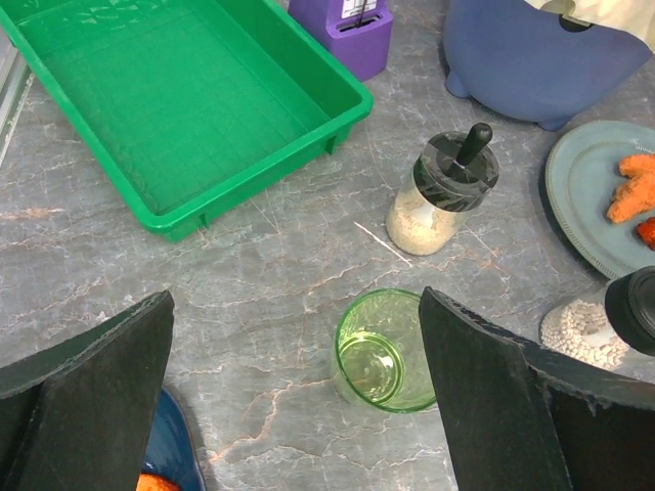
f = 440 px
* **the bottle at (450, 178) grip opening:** 58 mm.
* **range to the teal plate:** 474 mm.
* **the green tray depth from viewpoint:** 477 mm.
